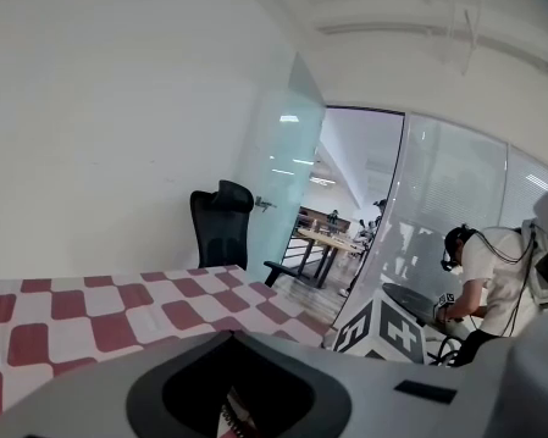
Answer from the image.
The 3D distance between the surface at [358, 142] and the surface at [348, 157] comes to 0.42m.
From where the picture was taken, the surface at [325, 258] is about 3.23m away.
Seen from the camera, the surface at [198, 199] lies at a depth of 0.97m.
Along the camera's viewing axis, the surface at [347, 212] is 3.47m out.
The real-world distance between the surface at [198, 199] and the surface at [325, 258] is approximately 2.73m.
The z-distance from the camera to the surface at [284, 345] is 0.08m.
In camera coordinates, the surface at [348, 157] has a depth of 3.01m.
